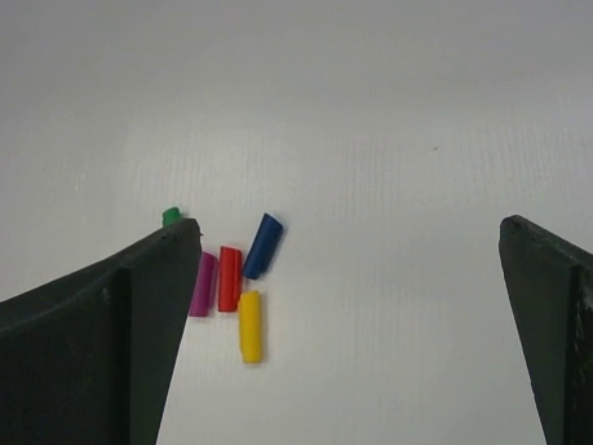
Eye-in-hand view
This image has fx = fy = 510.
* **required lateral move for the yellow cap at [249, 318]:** Left
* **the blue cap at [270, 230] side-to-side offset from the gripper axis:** Left 2.0 inches
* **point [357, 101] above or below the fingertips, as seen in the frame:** Above
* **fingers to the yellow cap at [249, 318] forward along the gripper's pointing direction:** 1.7 inches
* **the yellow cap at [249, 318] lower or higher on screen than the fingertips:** Lower
